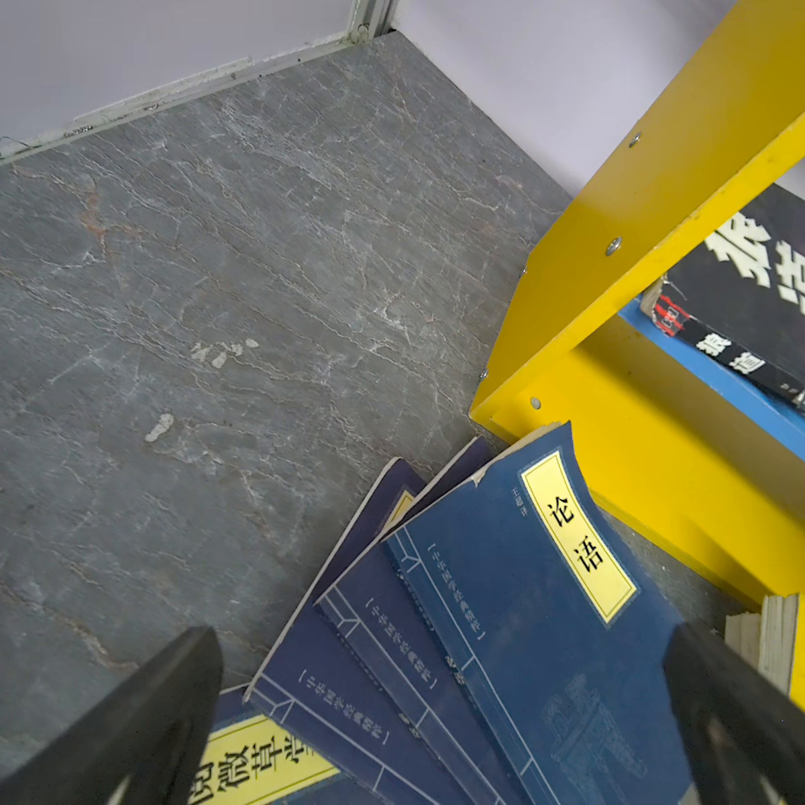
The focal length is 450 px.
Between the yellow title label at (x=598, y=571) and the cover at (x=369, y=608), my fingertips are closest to the cover.
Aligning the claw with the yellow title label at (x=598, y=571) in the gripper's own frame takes 0.099 meters to the right and 0.117 meters down.
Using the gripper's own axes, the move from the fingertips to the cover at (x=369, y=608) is 0.028 meters to the left, 0.089 meters down and 0.087 meters forward.
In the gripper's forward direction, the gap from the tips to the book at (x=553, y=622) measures 0.102 meters.
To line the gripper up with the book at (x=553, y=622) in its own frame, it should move 0.066 meters to the right and 0.119 meters down.
